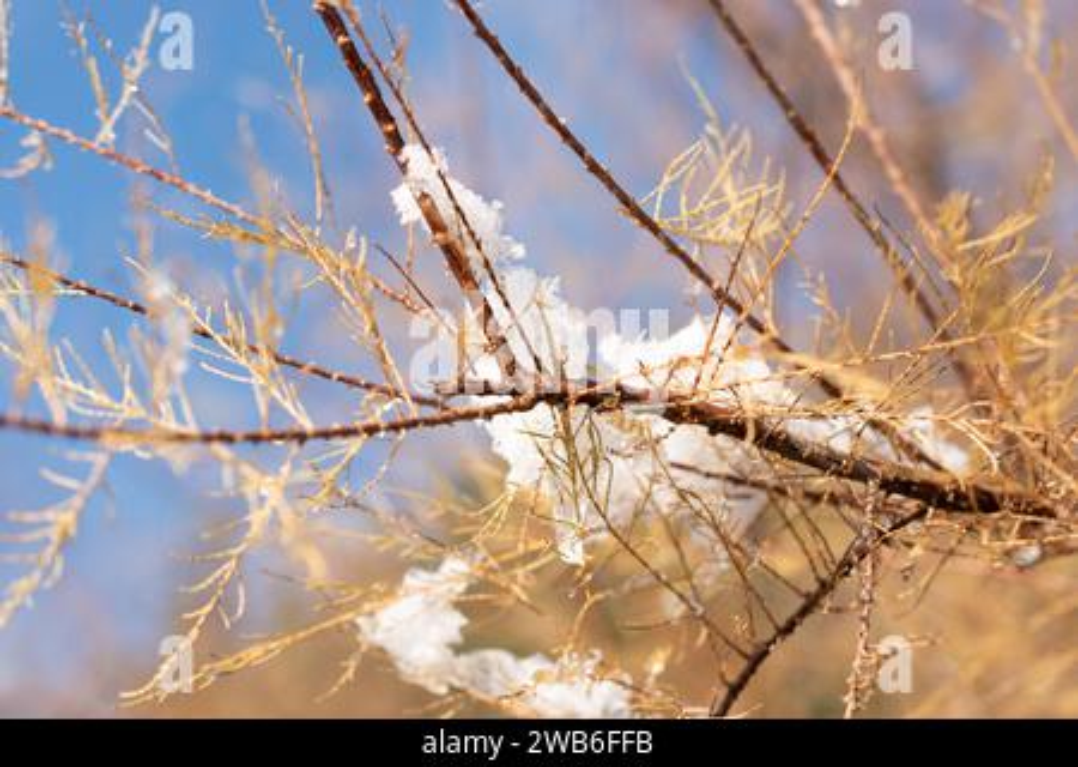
**For a two-finger grasp, how wide is the brown branch at <810, 607>, in cm?**
0.3 centimetres.

